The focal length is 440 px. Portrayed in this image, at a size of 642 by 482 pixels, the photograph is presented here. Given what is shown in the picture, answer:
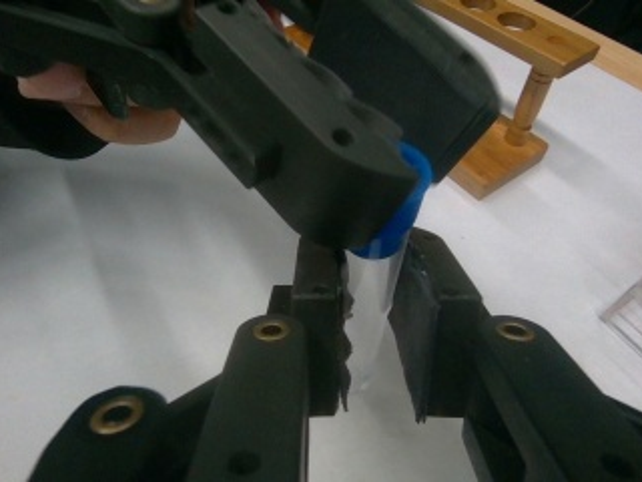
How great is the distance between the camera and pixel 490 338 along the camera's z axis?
0.233 ft

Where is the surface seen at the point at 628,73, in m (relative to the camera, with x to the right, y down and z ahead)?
(0.298, -0.162, 0.416)

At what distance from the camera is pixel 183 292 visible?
24.1 centimetres

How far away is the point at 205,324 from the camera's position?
229 mm

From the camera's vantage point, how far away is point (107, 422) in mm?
59

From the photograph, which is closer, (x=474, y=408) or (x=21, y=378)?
(x=474, y=408)

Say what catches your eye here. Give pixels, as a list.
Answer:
- clear tube (372,302)

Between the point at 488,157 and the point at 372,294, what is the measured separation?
0.231m

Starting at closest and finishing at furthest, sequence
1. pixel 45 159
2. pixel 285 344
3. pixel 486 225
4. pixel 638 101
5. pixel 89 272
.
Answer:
pixel 285 344, pixel 89 272, pixel 486 225, pixel 45 159, pixel 638 101

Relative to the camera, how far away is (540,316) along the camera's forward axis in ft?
0.765

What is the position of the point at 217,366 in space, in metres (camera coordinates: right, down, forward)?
(-0.051, 0.062, 0.215)

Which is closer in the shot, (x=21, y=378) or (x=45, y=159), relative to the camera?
(x=21, y=378)

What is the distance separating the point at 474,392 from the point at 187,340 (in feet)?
0.574

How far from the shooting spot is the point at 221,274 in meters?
0.248

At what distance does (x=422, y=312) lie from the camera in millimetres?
83

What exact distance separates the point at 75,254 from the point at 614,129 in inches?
15.35

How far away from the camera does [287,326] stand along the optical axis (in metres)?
0.074

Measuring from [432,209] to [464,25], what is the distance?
115 mm
